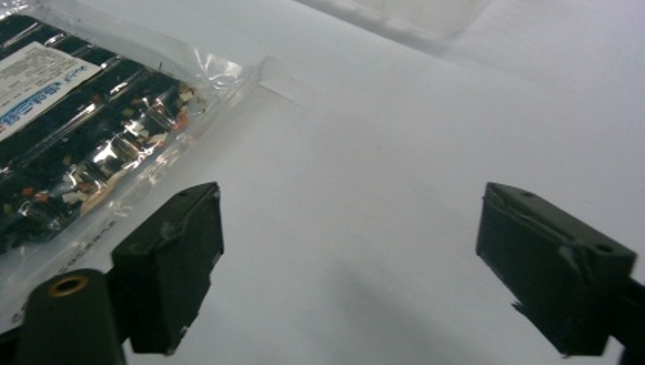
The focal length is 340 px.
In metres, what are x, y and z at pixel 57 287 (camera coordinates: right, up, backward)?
(-0.048, -0.019, -0.060)

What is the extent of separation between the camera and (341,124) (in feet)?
0.671

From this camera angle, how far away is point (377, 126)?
0.204m

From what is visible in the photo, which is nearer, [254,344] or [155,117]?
[254,344]

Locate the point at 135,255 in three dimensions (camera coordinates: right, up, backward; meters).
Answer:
(-0.035, -0.014, -0.062)

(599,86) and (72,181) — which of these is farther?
(599,86)

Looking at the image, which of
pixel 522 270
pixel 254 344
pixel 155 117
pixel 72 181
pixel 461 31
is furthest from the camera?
pixel 461 31

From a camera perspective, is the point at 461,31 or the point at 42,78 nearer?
the point at 42,78

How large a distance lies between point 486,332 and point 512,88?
0.164 metres

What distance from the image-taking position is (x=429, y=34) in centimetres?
25.6

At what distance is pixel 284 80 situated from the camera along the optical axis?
0.745 feet

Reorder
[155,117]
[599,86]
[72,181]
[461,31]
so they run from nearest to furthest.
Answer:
[72,181] → [155,117] → [599,86] → [461,31]

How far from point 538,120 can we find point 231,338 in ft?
0.705

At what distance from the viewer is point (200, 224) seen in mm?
82

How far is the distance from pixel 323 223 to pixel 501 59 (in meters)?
0.186

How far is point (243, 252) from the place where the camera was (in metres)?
0.159

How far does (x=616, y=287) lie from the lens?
0.208 feet

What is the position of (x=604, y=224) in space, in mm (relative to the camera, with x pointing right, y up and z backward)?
(145, -22, -171)

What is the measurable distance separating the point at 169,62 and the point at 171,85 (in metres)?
0.047

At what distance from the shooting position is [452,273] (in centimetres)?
15.5

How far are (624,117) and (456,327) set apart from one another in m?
0.184

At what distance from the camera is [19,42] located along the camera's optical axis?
219 millimetres

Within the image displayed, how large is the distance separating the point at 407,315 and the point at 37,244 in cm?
17.1
